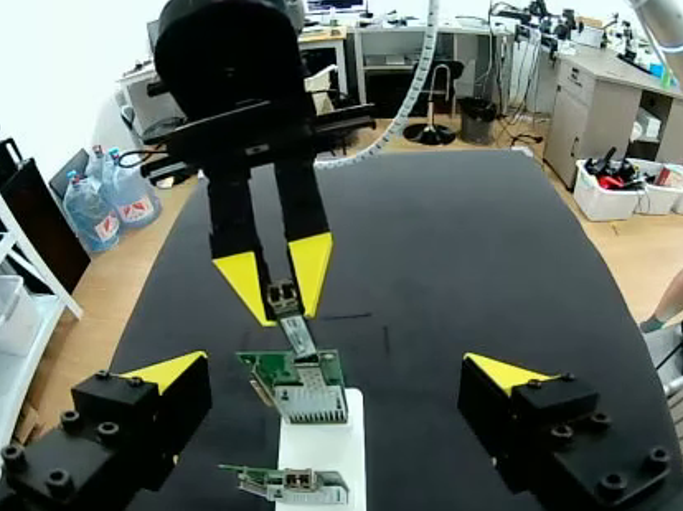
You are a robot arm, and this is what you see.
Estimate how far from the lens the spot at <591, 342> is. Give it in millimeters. Approx. 332 mm.
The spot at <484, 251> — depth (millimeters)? Approx. 456 mm.
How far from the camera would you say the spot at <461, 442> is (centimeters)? Approx. 28.5 cm.
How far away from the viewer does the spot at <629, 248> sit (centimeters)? Approx. 135.1 cm.
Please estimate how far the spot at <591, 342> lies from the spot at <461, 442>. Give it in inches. Approx. 8.1 in.
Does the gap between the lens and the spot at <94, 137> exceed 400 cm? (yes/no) No.
